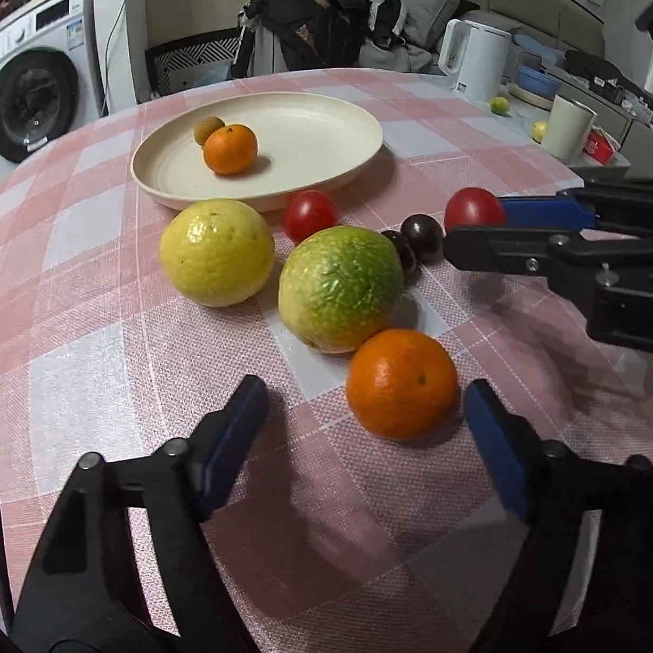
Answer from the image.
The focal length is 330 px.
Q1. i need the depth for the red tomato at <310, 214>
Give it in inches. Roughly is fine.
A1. Its depth is about 6 inches.

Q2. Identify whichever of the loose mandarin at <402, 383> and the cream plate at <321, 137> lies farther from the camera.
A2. The cream plate, by depth.

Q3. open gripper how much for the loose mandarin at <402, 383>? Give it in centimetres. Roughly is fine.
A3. Probably around 4 centimetres.

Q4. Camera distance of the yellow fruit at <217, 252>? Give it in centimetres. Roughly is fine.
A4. Estimated at 12 centimetres.

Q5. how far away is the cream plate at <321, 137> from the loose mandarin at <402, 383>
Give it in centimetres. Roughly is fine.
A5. I'd say 23 centimetres.

